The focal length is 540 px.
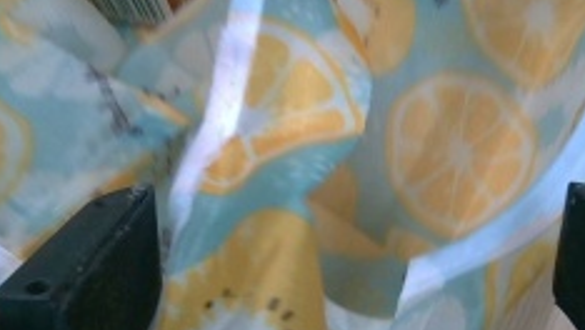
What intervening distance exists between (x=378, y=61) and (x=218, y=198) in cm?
8.8

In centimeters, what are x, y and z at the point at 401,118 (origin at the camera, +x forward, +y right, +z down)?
(17.1, 3.4, -1.4)

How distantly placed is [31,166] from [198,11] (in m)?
0.07

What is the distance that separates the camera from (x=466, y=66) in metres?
0.18

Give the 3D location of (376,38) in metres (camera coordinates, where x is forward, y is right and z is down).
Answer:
(0.175, 0.027, -0.040)

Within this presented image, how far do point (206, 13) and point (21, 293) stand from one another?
13.0 cm

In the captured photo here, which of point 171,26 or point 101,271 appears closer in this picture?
point 101,271

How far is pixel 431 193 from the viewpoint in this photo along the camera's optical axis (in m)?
0.17

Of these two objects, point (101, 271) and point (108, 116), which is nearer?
point (101, 271)

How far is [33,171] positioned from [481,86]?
137mm

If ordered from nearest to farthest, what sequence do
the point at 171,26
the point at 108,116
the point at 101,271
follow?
the point at 101,271 → the point at 108,116 → the point at 171,26

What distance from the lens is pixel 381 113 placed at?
0.17 m

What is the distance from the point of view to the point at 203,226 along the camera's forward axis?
0.317 feet

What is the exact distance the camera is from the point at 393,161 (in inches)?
6.61

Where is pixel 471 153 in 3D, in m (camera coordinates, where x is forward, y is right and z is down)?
(0.167, 0.055, -0.003)

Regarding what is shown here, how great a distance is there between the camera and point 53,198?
15.1 centimetres

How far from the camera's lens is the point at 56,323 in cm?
6.5

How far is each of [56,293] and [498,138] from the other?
14.0 cm

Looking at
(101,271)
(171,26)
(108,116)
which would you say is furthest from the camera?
(171,26)

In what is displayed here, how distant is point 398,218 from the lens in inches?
6.44

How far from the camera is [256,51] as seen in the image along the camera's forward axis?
0.440 feet

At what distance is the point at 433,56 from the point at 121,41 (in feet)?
0.37
